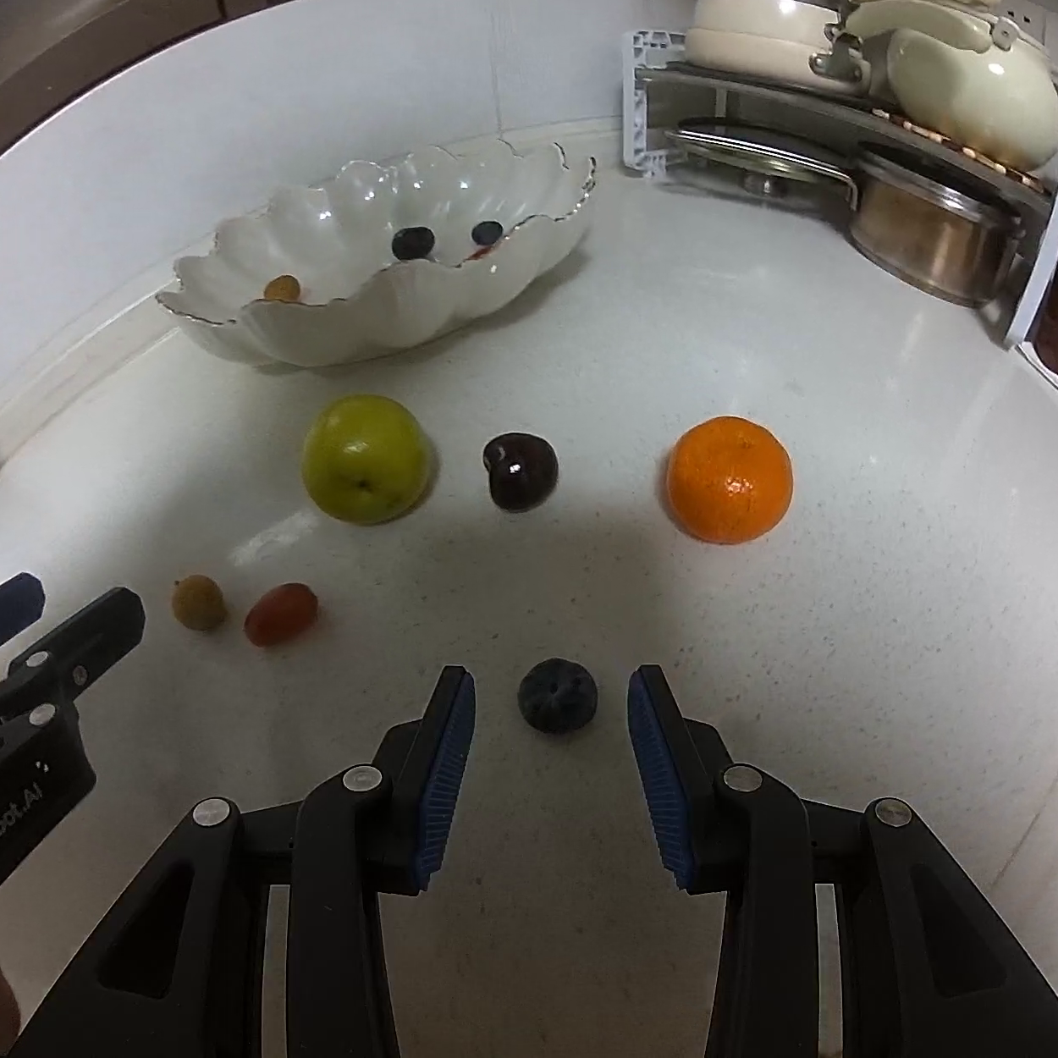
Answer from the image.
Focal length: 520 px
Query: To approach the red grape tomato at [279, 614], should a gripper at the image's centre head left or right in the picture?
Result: Left
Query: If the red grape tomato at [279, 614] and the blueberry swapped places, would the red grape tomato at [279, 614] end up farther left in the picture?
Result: No
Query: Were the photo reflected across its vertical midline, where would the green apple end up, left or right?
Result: Right
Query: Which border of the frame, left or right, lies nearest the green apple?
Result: Left
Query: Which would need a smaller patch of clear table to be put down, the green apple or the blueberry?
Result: The blueberry
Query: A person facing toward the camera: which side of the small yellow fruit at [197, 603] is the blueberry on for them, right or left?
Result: Left
